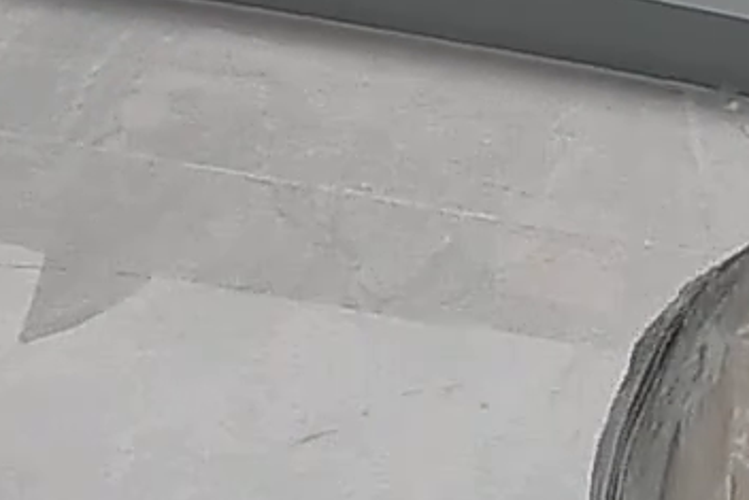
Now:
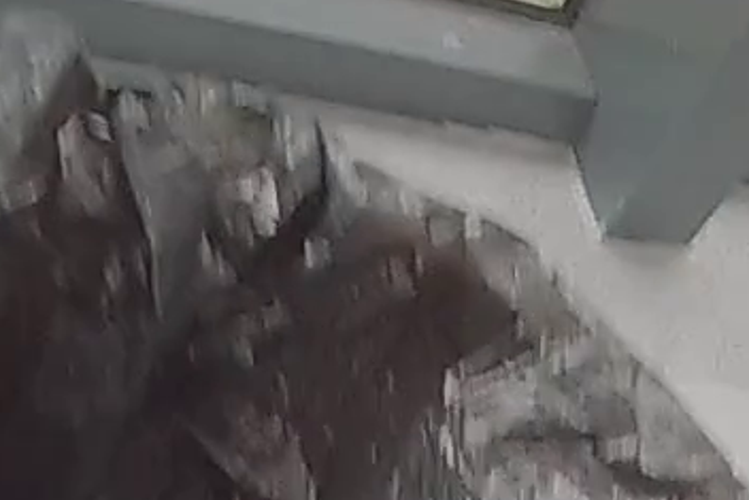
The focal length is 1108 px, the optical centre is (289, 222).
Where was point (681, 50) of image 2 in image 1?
out of view
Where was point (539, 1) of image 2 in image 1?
out of view
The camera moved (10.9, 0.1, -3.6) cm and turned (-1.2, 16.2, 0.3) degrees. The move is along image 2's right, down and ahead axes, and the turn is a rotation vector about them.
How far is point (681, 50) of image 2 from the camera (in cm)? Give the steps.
Same point in image 1: out of view, so can't triangulate
Depth by eye ≈ 58.9 cm
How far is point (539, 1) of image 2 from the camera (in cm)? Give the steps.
Same point in image 1: out of view, so can't triangulate
Depth by eye ≈ 70.4 cm
